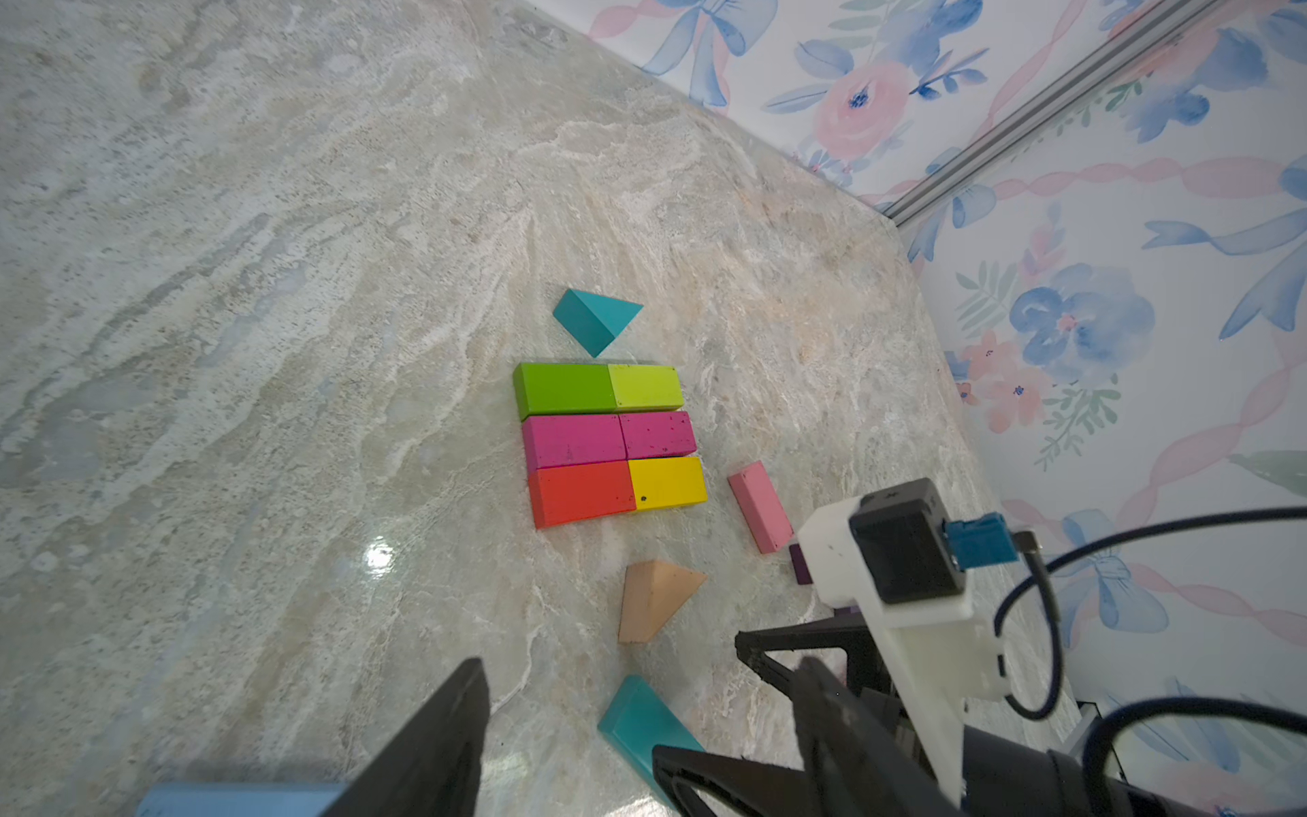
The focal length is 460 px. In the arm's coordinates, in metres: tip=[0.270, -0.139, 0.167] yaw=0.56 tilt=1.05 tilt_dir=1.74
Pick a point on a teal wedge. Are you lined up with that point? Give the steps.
Teal wedge: pixel (594, 318)
Where the gripper would land if lowered straight down: (459, 666)
Gap right in the picture ≈ 0.045 m
Gap up in the picture ≈ 0.185 m
Picture right, in the arm's axes = (cos(yaw), sin(yaw)) = (cos(0.56), sin(0.56)) = (0.847, 0.531)
Picture up, in the arm's axes = (-sin(yaw), cos(yaw)) = (-0.531, 0.847)
Move = gap right × picture right + gap up × picture up = 0.045 × (0.847, 0.531) + 0.185 × (-0.531, 0.847) = (-0.060, 0.181) m
Target = tip + move = (0.270, -0.139) + (-0.060, 0.181) = (0.210, 0.042) m
Distance to move = √((-0.060)² + 0.181²) = 0.191 m
Lined up (within 0.02 m)? 0.191 ≥ 0.02, so no
